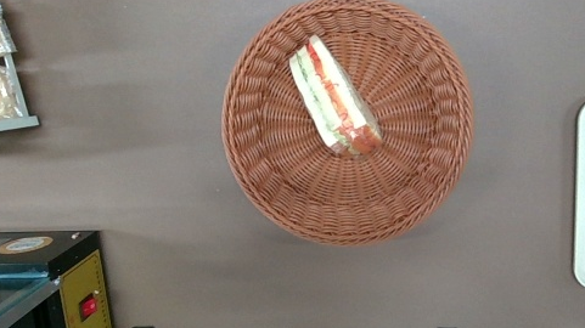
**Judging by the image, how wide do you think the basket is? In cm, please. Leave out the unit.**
29.4

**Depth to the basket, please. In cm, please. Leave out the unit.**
59.7

